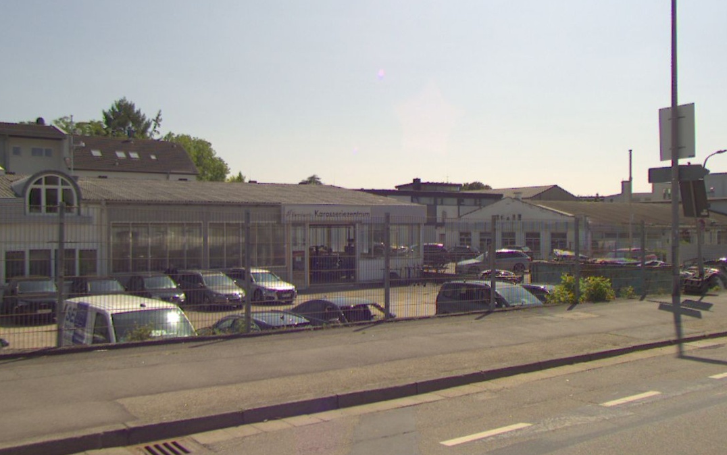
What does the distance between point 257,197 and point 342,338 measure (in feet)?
97.4

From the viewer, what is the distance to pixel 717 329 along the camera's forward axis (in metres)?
11.1

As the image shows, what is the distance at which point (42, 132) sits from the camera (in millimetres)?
64322

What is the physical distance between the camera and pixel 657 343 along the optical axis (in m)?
9.85

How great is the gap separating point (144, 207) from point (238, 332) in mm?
24757

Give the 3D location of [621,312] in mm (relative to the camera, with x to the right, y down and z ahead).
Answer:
(4621, 1462, 12394)

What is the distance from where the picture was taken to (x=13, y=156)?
63.7 m

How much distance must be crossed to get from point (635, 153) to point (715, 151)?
19.4 ft

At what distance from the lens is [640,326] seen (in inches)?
436

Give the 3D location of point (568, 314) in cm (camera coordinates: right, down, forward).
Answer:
(359, 147, 1205)

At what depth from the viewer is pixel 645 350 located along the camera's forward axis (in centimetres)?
942

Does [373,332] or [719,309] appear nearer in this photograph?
[373,332]

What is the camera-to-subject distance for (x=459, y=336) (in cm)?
947

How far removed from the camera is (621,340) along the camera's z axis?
9.77 meters

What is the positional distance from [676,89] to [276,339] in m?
11.6

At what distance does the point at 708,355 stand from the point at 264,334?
235 inches

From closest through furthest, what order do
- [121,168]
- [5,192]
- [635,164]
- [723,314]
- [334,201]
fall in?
[723,314] → [5,192] → [635,164] → [334,201] → [121,168]

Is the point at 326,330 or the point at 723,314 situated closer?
the point at 326,330

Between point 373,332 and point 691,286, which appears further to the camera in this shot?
point 691,286

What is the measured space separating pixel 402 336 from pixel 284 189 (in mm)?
34909

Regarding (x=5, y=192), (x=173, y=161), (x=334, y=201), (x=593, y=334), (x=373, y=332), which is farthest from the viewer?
(x=173, y=161)

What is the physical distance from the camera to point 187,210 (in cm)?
3340

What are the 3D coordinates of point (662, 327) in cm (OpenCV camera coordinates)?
(475, 154, 1102)
